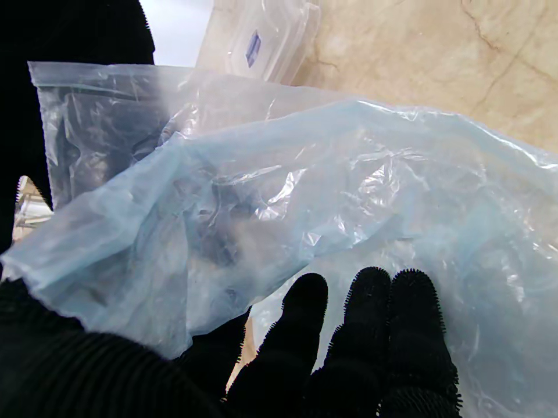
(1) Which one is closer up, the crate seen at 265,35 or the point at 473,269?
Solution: The point at 473,269
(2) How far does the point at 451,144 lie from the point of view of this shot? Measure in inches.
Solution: ~5.3 inches
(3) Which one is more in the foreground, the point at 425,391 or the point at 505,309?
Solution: The point at 425,391
